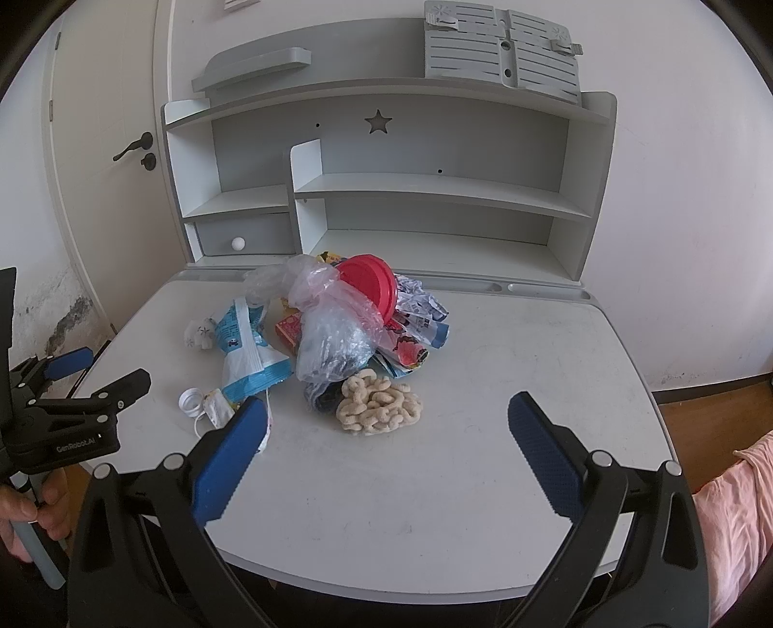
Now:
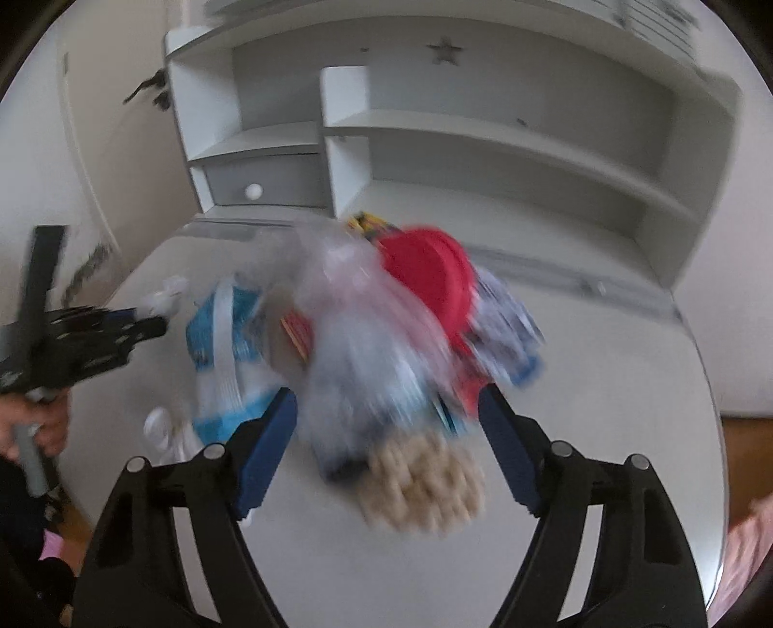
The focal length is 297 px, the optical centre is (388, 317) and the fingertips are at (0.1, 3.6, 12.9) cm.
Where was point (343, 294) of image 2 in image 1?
[318, 294]
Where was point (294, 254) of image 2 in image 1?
[286, 277]
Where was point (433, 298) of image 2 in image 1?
[372, 295]
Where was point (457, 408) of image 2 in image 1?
[395, 362]
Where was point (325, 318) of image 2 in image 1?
[308, 311]
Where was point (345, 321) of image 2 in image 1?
[321, 308]
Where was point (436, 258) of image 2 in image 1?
[371, 272]
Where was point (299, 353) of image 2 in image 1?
[290, 342]
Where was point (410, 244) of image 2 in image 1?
[354, 265]
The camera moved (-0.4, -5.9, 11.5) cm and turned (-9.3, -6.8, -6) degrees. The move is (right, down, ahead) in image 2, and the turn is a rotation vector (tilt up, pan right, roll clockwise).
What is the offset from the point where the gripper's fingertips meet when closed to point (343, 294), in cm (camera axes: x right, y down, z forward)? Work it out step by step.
Match in image 1: (318, 294)
Lens distortion: small
Without the rotation = (318, 294) rotated by (9.3, 6.8, 6) degrees = (358, 240)
Parallax in y = 240 - 294 = -54 px
Pixels from centre = 240 - 317 = -77 px
Depth = (focal length * move down - pixels from centre * move ahead) / parallax = (297 * (-5.9) - (-77) * 11.5) / (-54) = (-1752.3 - (-885.5)) / (-54) = -866.8 / (-54) = 16.1 cm
Right of the camera = (x - centre x) * depth / focal length = (343 - 388) * 16.1 / 297 = -2.4 cm
Down from the camera = (y - centre y) * depth / focal length = (294 - 317) * 16.1 / 297 = -1.2 cm
Offset = (right, down, depth) - fingertips = (-2.4, -1.2, 16.1) - (0.1, 3.6, 12.9) = (-2.5, -4.8, 3.2) cm
Is that point where the fingertips would close? no
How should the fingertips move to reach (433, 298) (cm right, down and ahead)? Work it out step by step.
Match in image 1: (372, 295)
Lens distortion: small
Without the rotation = (372, 295) rotated by (9.3, 6.8, 6) degrees = (412, 246)
Parallax in y = 246 - 298 = -52 px
Pixels from centre = 246 - 317 = -71 px
Depth = (focal length * move down - pixels from centre * move ahead) / parallax = (297 * (-5.9) - (-71) * 11.5) / (-52) = (-1752.3 - (-816.5)) / (-52) = -935.8 / (-52) = 18.0 cm
Right of the camera = (x - centre x) * depth / focal length = (433 - 388) * 18.0 / 297 = 2.7 cm
Down from the camera = (y - centre y) * depth / focal length = (298 - 317) * 18.0 / 297 = -1.2 cm
Offset = (right, down, depth) - fingertips = (2.7, -1.2, 18.0) - (0.1, 3.6, 12.9) = (2.6, -4.8, 5.1) cm
Is that point where the fingertips would close? no
